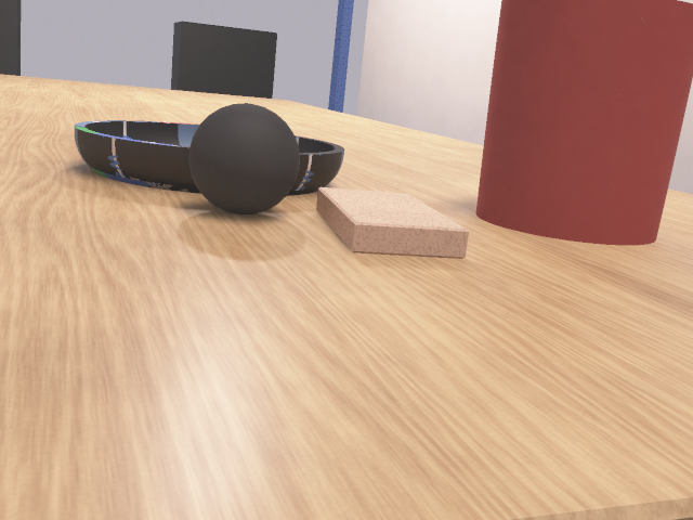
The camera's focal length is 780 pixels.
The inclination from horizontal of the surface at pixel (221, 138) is 64 degrees.
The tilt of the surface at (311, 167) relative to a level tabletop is 81 degrees.
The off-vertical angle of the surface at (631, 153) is 1 degree.
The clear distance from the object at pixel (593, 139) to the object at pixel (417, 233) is 38 mm.
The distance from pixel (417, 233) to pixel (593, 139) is 99 mm.
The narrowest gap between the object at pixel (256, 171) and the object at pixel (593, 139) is 91 mm.
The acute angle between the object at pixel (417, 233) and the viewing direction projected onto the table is 13 degrees.
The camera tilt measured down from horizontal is 13 degrees.
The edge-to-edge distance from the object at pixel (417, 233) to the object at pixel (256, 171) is 14 mm.
